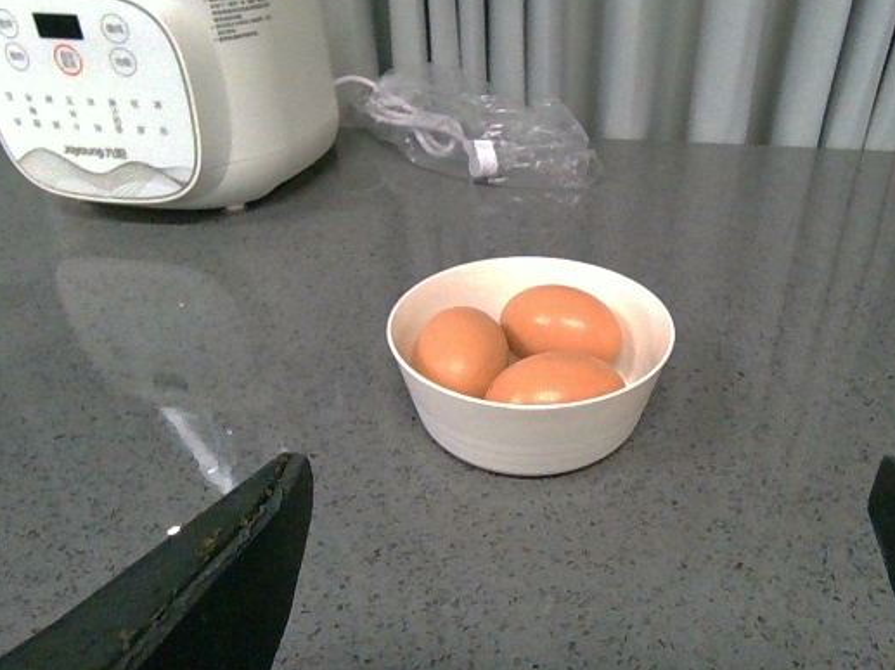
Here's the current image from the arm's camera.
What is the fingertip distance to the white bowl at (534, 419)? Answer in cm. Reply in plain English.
I estimate 14.1 centimeters.
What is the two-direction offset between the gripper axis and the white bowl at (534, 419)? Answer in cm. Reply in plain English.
The gripper should go 0.5 centimeters to the left and 8.1 centimeters down.
